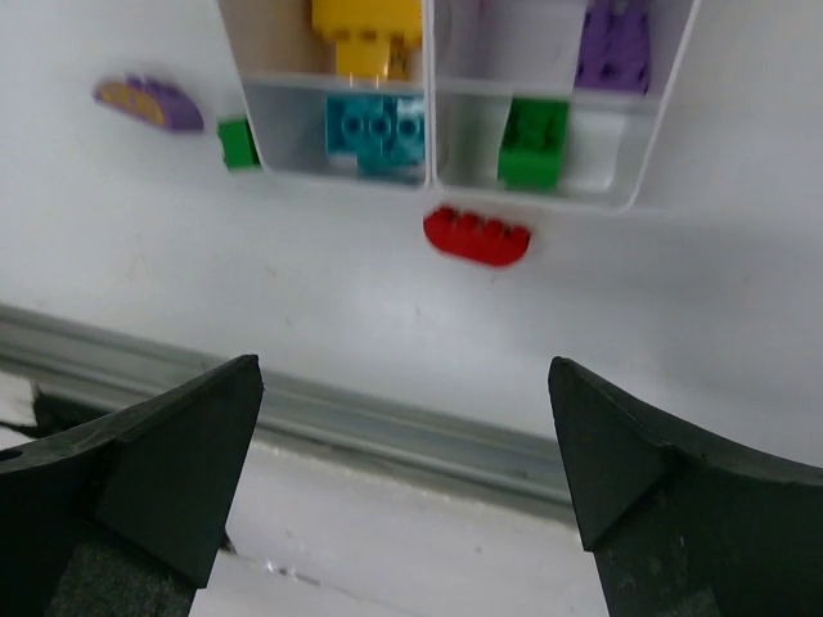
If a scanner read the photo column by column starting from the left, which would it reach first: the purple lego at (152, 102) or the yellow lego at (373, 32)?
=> the purple lego
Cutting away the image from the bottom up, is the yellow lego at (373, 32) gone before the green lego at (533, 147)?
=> no
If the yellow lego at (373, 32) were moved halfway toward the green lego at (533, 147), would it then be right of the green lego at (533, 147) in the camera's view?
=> no
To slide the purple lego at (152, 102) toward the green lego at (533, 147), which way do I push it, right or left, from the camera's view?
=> right
